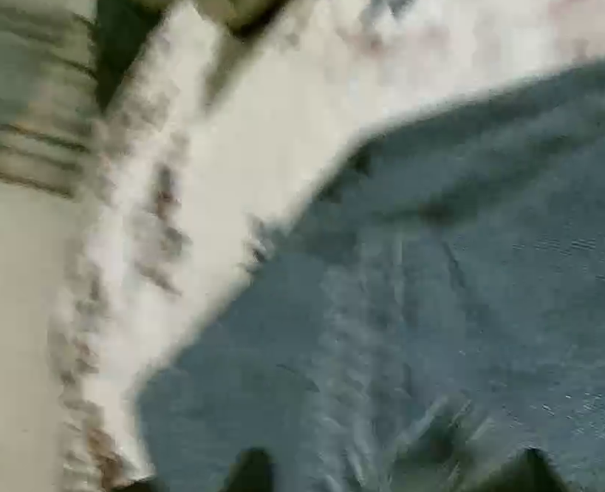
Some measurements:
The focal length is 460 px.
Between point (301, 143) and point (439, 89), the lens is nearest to point (439, 89).
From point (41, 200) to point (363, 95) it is 180.7 cm.
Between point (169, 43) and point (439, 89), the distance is 58.9 cm.
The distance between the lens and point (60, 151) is 168.7 cm.
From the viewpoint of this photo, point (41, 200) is 167.0 cm away.
